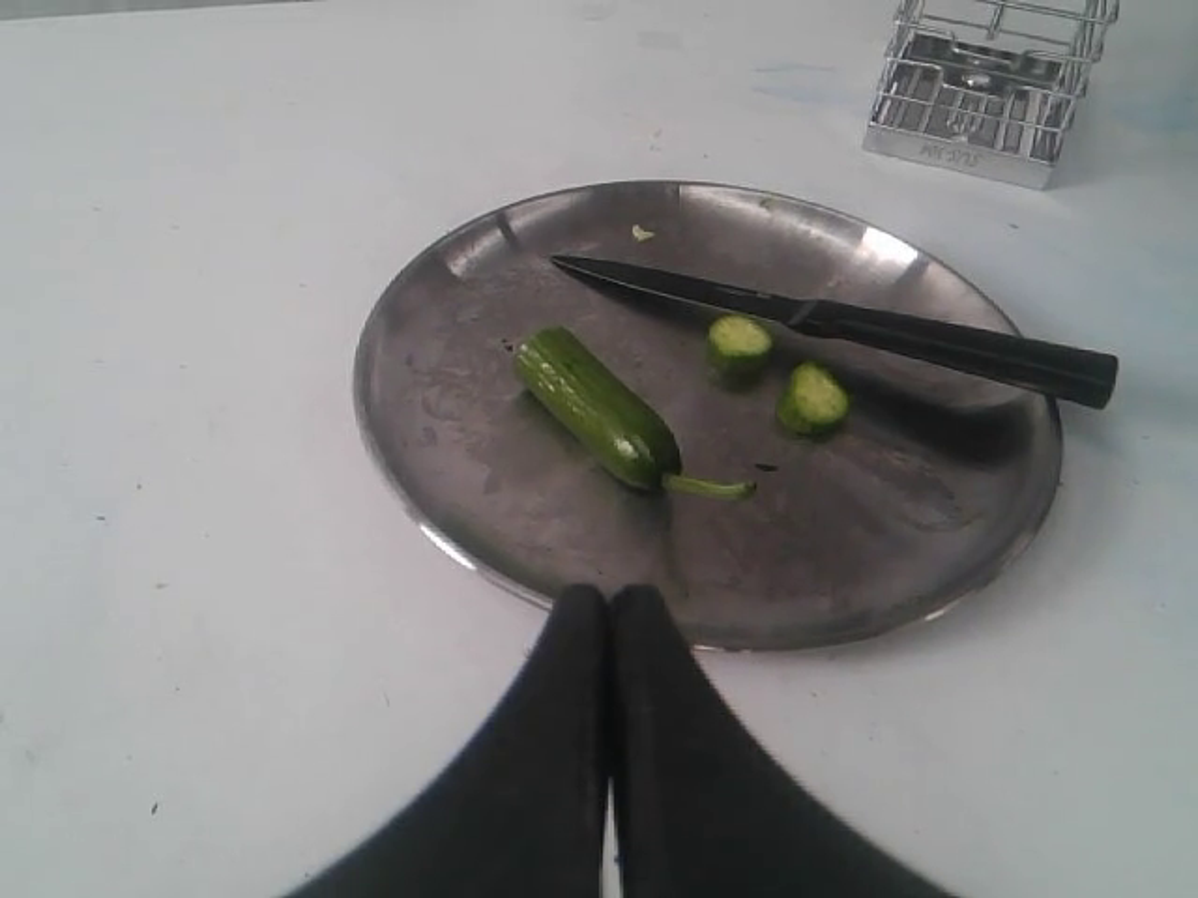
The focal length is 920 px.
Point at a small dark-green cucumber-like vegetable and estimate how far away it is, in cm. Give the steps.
Position in the image: (613, 421)
Endpoints: (601, 460), (647, 406)
Apparent size = √((647 - 601)² + (460 - 406)²) = 71 px
Actual size ≈ 2.4 cm
Distance from the camera = focal length · actual size / apparent size = 920 · 2.4 / 71 = 31.1 cm
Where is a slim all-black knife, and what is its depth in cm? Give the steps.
Position in the image: (1079, 375)
Endpoints: (632, 263), (1115, 384)
Apparent size = √((1115 - 632)² + (384 - 263)²) = 498 px
Actual size ≈ 19.6 cm
Distance from the camera = focal length · actual size / apparent size = 920 · 19.6 / 498 = 36.2 cm
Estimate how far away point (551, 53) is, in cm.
60.8
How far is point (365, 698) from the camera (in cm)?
25.2
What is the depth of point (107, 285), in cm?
39.1
